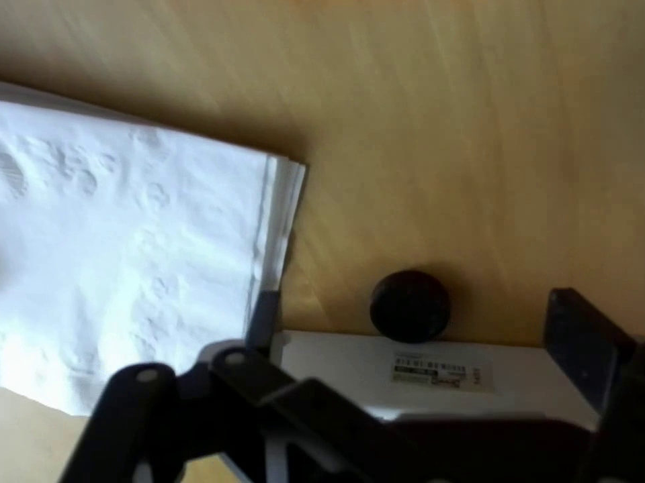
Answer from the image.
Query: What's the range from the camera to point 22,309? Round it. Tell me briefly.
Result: Depth: 9 in.
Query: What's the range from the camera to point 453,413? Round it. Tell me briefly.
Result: Depth: 7 in.
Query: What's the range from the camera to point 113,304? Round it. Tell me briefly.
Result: Depth: 9 in.
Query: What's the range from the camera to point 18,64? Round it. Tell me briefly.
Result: Depth: 7 in.
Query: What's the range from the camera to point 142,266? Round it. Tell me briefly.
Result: Depth: 8 in.
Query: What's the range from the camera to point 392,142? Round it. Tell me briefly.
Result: Depth: 6 in.
